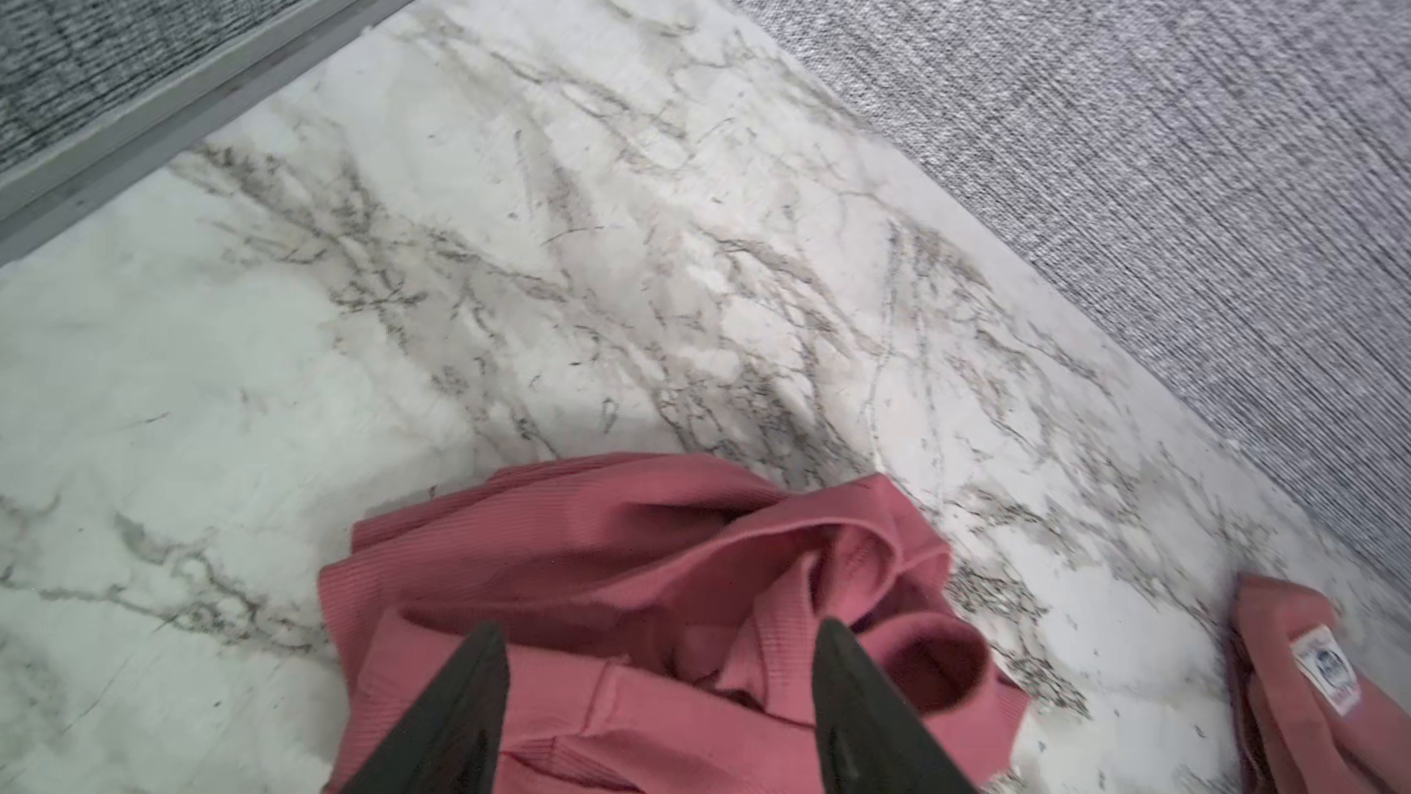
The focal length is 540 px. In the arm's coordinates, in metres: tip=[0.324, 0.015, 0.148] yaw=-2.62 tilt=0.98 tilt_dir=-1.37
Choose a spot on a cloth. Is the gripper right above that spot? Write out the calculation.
Cloth: at (658, 578)
Where the gripper would land: (495, 634)
Offset right in the image ≈ 0.046 m
Offset up in the image ≈ 0.016 m
Image right, in the arm's axes = (cos(yaw), sin(yaw)) = (cos(-2.62), sin(-2.62)) = (-0.867, -0.498)
Image up, in the arm's axes = (-sin(yaw), cos(yaw)) = (0.498, -0.867)
Move = offset right × image right + offset up × image up = 0.046 × (-0.867, -0.498) + 0.016 × (0.498, -0.867) = (-0.032, -0.037) m
Goal = tip + move = (0.324, 0.015) + (-0.032, -0.037) = (0.292, -0.022) m
Length of the move = √((-0.032)² + (-0.037)²) = 0.049 m
Lined up (within 0.02 m)? 0.049 ≥ 0.02, so no
